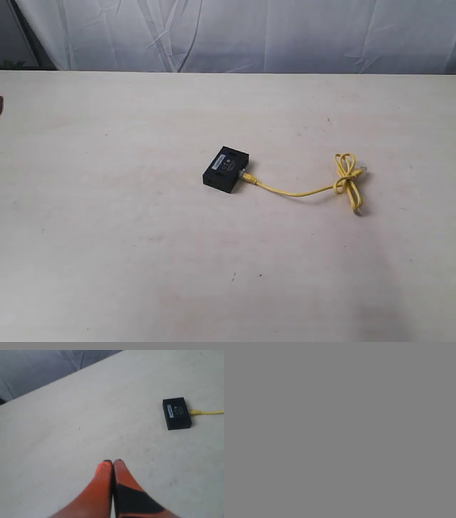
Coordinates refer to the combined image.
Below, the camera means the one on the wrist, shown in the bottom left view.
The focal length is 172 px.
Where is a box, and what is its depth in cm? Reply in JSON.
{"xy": [176, 413], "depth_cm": 43.3}
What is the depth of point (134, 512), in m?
0.06
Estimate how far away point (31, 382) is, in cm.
64.9
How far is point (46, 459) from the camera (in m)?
0.45
